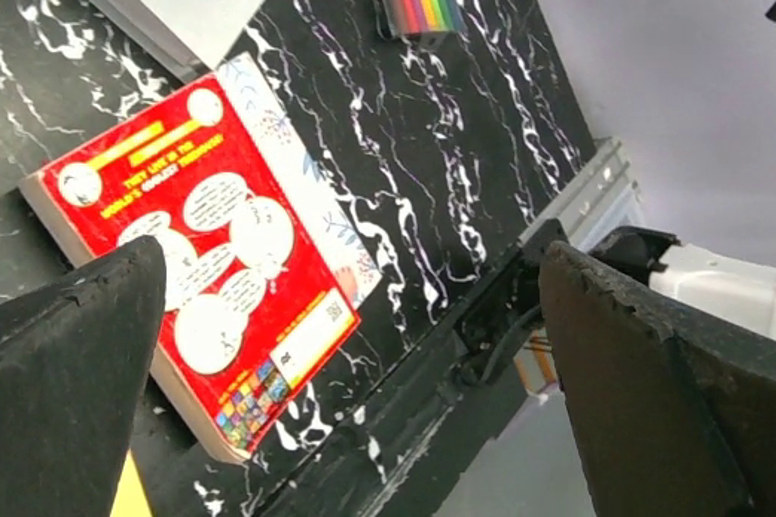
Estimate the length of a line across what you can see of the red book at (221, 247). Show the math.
Real size ≈ 19.4 cm
Edges: (131, 118), (310, 376)
Size in the image = √((310 − 131)² + (376 − 118)²) = 314 px
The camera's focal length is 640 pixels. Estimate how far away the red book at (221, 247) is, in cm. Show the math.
Depth = focal length × real size ÷ size in the image = 640 × 19.4 ÷ 314 = 39.5 cm
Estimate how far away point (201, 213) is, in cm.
38.0
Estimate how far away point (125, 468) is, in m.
0.351
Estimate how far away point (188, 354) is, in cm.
35.7
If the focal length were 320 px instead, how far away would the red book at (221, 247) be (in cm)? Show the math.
Depth = focal length × real size ÷ size in the image = 320 × 19.4 ÷ 314 = 19.8 cm
